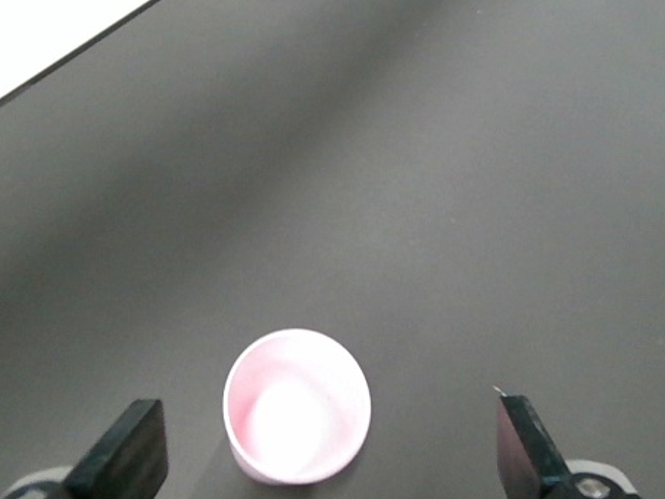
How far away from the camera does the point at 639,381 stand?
0.445 metres

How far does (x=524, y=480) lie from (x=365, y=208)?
0.351m

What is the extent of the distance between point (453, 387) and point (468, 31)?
1.327 feet

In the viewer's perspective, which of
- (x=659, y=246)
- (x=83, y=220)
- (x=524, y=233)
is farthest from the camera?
(x=659, y=246)

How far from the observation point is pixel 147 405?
0.491 ft

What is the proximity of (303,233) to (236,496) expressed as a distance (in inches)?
7.38

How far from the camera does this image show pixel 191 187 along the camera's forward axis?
0.437 metres

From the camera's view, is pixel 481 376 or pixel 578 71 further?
pixel 578 71

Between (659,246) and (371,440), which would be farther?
(659,246)

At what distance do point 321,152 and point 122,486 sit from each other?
378mm

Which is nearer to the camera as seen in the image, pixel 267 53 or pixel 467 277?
pixel 467 277

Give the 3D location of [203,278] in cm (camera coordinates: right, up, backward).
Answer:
(-8.9, -2.0, -40.4)

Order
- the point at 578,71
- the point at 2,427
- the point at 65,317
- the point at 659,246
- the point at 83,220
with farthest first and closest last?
1. the point at 578,71
2. the point at 659,246
3. the point at 83,220
4. the point at 65,317
5. the point at 2,427

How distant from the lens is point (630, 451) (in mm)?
414

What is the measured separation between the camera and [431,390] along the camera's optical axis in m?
0.402

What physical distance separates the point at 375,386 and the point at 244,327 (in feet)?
0.321

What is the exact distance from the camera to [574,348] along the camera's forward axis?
44.7cm

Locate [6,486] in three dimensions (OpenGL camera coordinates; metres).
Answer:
(-0.174, -0.126, -0.321)

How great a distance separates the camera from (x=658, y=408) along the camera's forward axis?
437 millimetres

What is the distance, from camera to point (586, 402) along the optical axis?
42.6cm

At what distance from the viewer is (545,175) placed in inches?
20.98

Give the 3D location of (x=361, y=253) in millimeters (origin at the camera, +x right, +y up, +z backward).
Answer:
(23, -3, -444)

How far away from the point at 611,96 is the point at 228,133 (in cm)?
43.7
